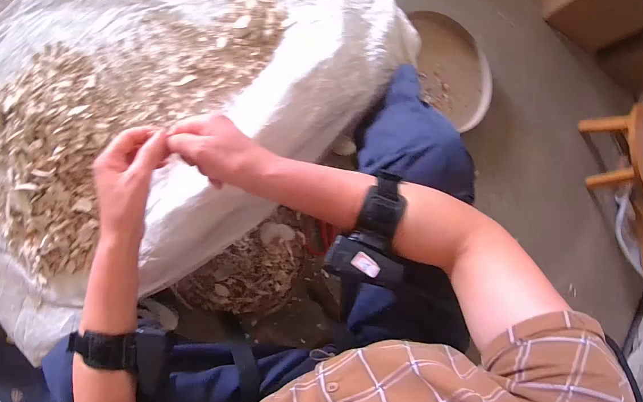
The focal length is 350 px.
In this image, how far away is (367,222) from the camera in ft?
1.009

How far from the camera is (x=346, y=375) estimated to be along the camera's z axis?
11.15 inches

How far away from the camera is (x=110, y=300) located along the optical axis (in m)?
0.267

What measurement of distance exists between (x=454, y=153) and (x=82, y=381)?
429mm

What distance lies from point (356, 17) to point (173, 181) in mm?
331

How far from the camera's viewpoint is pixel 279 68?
42.5cm

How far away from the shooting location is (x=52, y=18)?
1.242ft

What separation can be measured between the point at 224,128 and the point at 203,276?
45.1 centimetres

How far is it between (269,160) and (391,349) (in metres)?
0.196

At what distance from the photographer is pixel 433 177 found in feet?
1.094

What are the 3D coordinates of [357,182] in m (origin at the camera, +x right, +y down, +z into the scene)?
(0.032, -0.016, 0.310)

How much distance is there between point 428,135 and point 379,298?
0.209 meters

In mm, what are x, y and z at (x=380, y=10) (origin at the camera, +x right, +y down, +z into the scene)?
(91, -265, 436)

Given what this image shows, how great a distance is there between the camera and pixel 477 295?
274 mm

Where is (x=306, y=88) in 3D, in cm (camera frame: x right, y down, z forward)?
(-1.7, -14.1, 42.1)

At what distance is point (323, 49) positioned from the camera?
1.401 ft

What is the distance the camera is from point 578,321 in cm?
18.8
